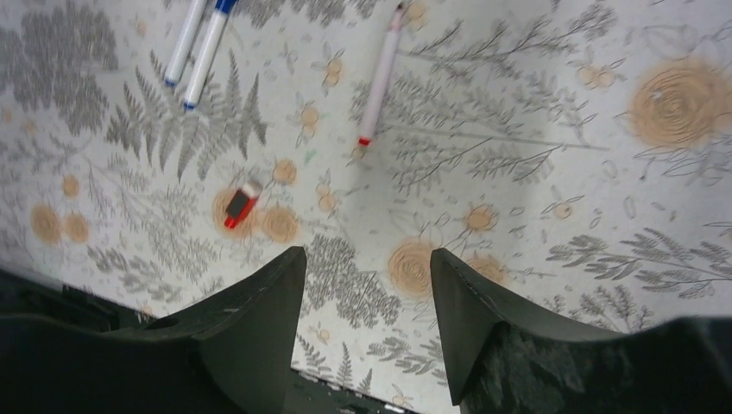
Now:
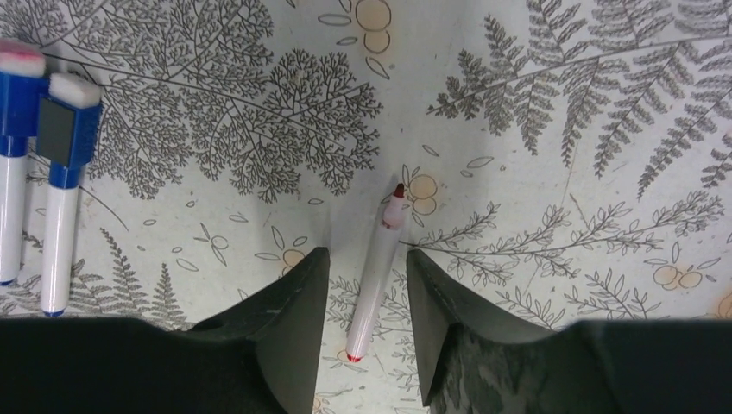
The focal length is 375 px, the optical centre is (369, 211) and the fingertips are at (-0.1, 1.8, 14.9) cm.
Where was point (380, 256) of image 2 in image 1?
[384, 61]
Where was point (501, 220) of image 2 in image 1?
[464, 32]
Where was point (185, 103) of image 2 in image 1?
out of view
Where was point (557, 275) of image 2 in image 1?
[506, 76]
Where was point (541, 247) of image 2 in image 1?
[493, 52]
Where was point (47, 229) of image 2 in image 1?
[202, 44]
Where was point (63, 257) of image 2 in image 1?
[205, 64]
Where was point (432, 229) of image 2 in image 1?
[420, 41]
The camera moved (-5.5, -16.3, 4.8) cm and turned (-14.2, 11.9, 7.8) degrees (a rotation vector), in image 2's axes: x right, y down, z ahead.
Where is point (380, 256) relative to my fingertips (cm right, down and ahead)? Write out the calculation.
Match in image 1: (384, 61)
Lens distortion: small
With the camera's turn undone = (384, 61) rotated by (14.2, -11.9, -7.8) degrees = (270, -61)
Disparity in y = -61 - 256 = -317 px
Pixels from centre = -61 - 211 = -272 px
Depth = (focal length × move down - pixels from centre × move ahead) / disparity = (375 × (-16.3) - (-272) × 4.8) / (-317) = (-6112.5 - (-1305.6)) / (-317) = -4806.9 / (-317) = 15.2 cm
Right of the camera = (x - centre x) × depth / focal length = (380 - 369) × 15.2 / 375 = 0.4 cm
Down from the camera = (y - centre y) × depth / focal length = (256 - 211) × 15.2 / 375 = 1.8 cm
Offset = (right, down, depth) - fingertips = (0.4, 1.8, 15.2) - (-0.1, 1.8, 14.9) = (0.5, 0.0, 0.3) cm
If I closed now, would that point be between the fingertips? yes
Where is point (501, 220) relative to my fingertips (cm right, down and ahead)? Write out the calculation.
Match in image 1: (464, 32)
Lens distortion: small
With the camera's turn undone = (464, 32) rotated by (14.2, -11.9, -7.8) degrees = (358, -101)
Disparity in y = -101 - 220 = -321 px
Pixels from centre = -101 - 211 = -312 px
Depth = (focal length × move down - pixels from centre × move ahead) / disparity = (375 × (-16.3) - (-312) × 4.8) / (-321) = (-6112.5 - (-1497.6)) / (-321) = -4614.9 / (-321) = 14.4 cm
Right of the camera = (x - centre x) × depth / focal length = (501 - 369) × 14.4 / 375 = 5.1 cm
Down from the camera = (y - centre y) × depth / focal length = (220 - 211) × 14.4 / 375 = 0.3 cm
Offset = (right, down, depth) - fingertips = (5.1, 0.3, 14.4) - (-0.1, 1.8, 14.9) = (5.2, -1.5, -0.5) cm
If I closed now, would that point be between the fingertips? no
